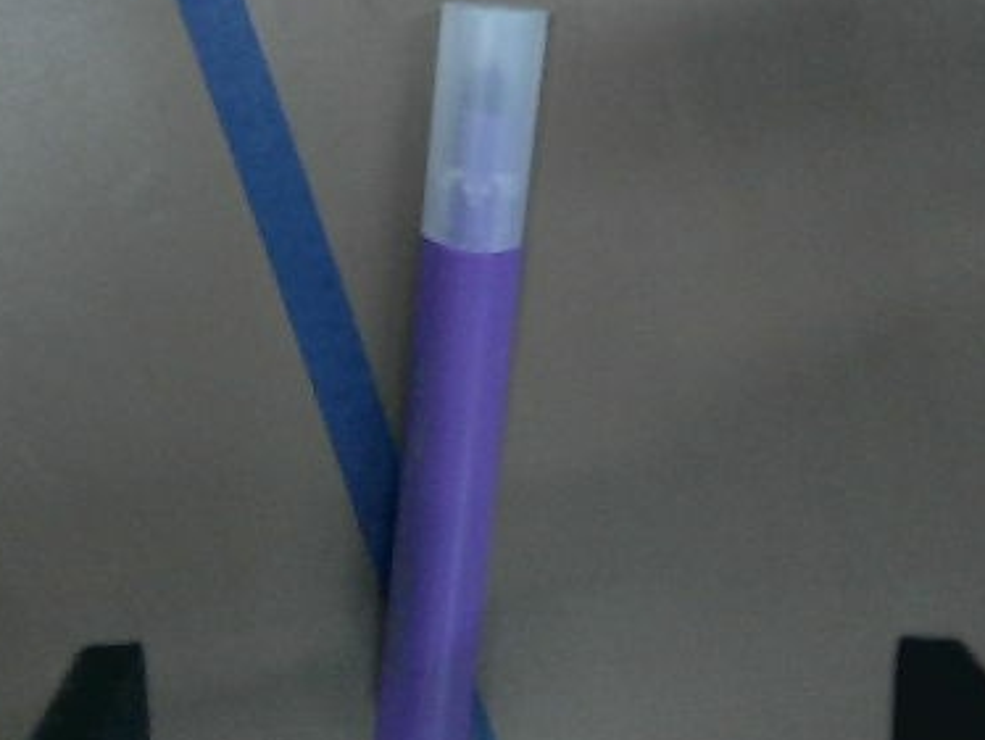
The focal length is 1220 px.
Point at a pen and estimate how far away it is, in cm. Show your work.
Location: (491, 46)
Opposite edges: (408, 403), (505, 413)
Apparent span = sqrt((505 - 408)^2 + (413 - 403)^2) = 98 px
Actual span: about 1.5 cm
Distance = focal length * actual span / apparent span = 1220 * 1.5 / 98 = 18.7 cm
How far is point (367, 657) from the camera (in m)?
0.210
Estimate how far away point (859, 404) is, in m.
0.195
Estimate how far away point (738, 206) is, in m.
0.189
